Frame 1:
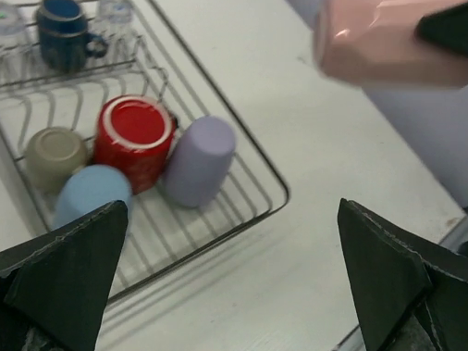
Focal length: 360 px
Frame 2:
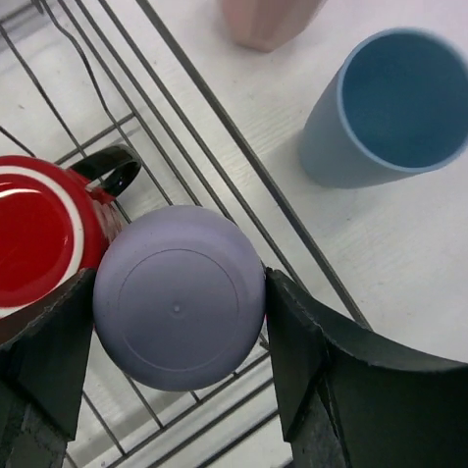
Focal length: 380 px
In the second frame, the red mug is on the left.
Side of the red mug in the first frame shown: left.
